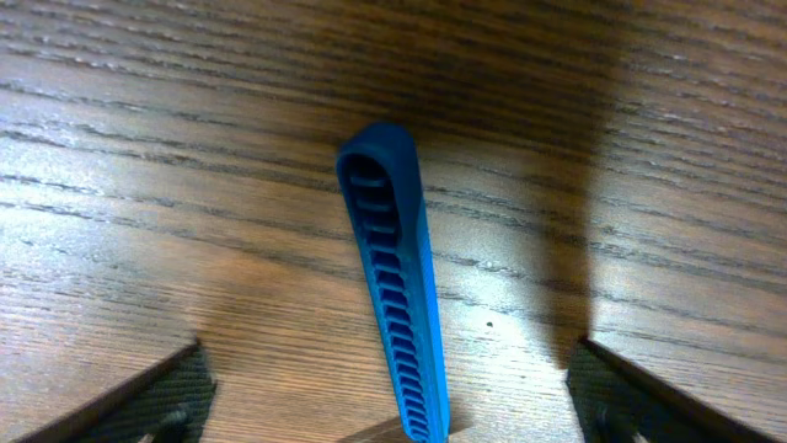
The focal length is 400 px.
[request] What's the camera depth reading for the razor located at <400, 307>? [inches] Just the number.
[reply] 2.9
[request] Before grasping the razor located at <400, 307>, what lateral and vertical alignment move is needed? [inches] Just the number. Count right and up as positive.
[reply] 0.1, 1.0
